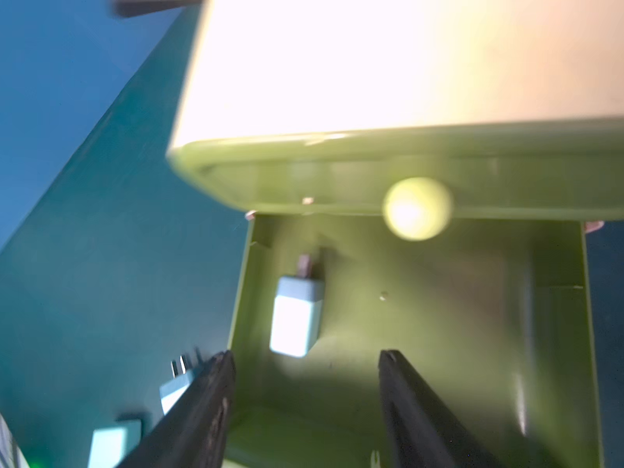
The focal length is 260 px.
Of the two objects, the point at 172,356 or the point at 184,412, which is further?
the point at 172,356

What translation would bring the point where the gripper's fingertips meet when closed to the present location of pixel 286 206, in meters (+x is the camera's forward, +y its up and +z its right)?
(0.047, 0.063, -0.014)

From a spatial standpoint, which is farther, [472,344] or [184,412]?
[472,344]

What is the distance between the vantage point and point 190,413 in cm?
6.5

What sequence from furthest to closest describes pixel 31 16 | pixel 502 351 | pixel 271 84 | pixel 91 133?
1. pixel 91 133
2. pixel 31 16
3. pixel 502 351
4. pixel 271 84

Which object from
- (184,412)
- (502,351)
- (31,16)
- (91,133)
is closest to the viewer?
(184,412)

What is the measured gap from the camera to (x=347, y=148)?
0.283 feet

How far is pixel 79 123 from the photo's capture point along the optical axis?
0.434 meters

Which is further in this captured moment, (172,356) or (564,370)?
(172,356)

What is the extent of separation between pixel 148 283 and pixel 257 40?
32.8 centimetres

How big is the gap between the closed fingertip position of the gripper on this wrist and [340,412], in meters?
0.131

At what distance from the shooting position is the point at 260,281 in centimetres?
21.0

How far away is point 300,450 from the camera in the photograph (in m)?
0.169

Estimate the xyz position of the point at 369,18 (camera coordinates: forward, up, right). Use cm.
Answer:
(9.2, 7.0, 2.0)

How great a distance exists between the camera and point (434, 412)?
0.228ft

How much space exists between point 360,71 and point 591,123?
0.204ft

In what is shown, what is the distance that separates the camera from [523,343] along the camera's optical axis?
0.639 ft

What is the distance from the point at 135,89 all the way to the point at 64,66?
97 millimetres

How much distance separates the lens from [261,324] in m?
0.210

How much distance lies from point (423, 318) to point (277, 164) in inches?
6.64

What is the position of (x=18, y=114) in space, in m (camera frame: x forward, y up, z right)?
(0.376, 0.174, -0.457)

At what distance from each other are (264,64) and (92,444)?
377 mm

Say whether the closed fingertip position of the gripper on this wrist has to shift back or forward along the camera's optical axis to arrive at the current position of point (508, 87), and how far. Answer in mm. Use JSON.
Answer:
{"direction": "back", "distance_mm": 20}

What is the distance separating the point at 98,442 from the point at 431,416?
35.5 cm

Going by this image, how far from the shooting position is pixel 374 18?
9.1 cm

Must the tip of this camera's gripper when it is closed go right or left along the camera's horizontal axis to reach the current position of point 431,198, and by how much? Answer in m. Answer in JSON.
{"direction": "right", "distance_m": 0.043}

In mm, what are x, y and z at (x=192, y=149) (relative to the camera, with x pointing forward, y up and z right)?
(100, 31, -47)
